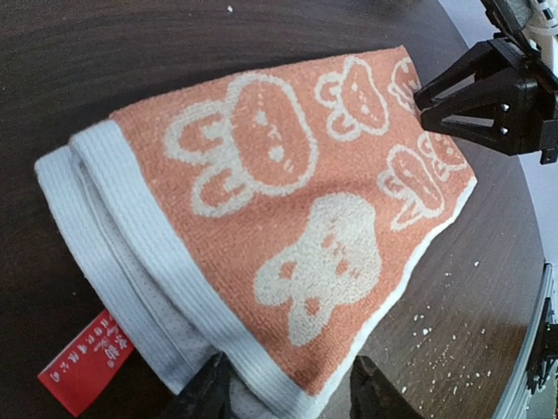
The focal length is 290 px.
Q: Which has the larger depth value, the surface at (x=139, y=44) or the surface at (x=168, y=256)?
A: The surface at (x=139, y=44)
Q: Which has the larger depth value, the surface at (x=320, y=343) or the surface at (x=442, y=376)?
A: The surface at (x=442, y=376)
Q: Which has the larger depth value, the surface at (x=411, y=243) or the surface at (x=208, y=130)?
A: The surface at (x=411, y=243)
